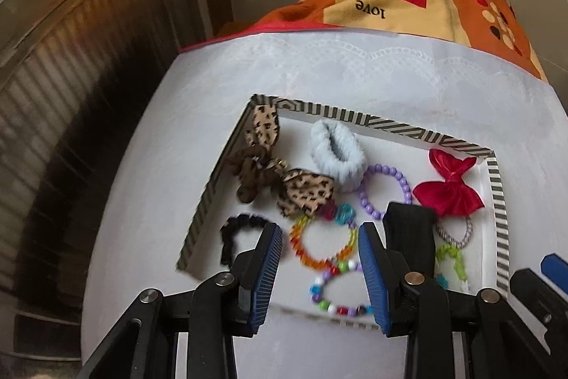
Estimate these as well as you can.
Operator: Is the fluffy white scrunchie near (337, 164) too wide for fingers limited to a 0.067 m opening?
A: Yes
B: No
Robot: B
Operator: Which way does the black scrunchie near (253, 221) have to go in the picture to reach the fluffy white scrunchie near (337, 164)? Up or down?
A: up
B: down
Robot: A
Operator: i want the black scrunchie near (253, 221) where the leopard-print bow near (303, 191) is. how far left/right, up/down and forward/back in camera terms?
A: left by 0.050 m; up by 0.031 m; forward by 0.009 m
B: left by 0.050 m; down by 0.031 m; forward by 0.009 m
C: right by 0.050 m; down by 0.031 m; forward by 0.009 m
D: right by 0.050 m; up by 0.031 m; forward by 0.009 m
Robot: D
